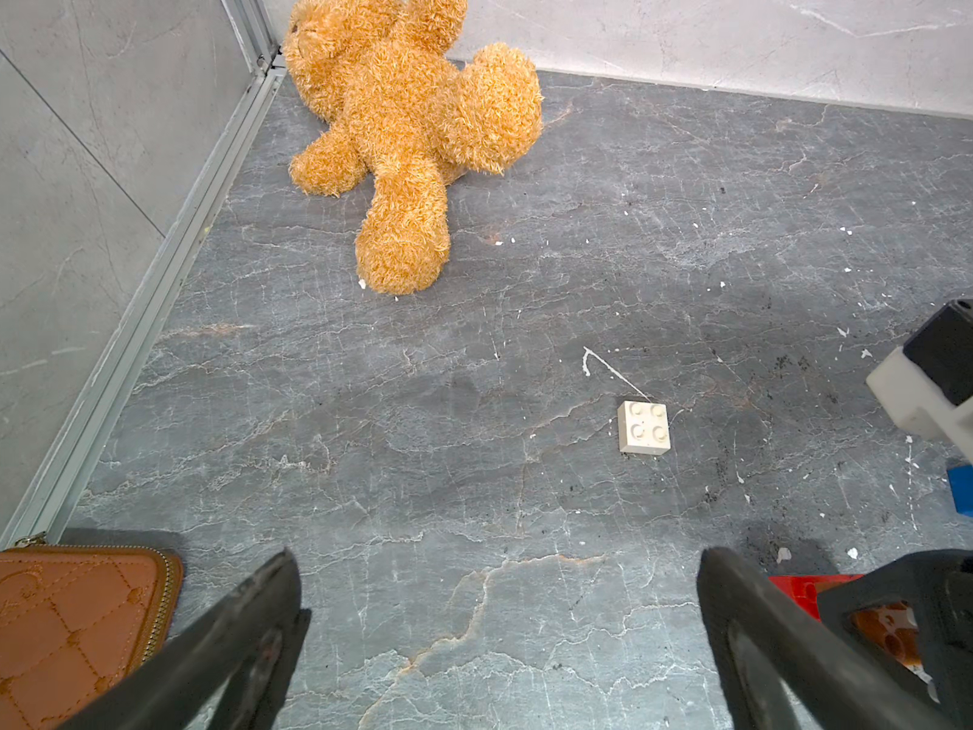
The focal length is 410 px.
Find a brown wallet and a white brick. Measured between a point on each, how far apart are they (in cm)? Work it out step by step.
Brown wallet: at (42, 631), depth ≈ 21.4 cm
White brick: at (644, 427), depth ≈ 29.6 cm
Gap across the image ≈ 35.4 cm
Depth gap = 29.6 - 21.4 = 8.2 cm
Distance = sqrt(gap across the image^2 + depth gap^2) = sqrt(35.4^2 + 8.2^2) = 36.3 cm
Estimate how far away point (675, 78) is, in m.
0.545
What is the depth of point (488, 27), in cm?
51.1
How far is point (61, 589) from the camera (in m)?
0.223
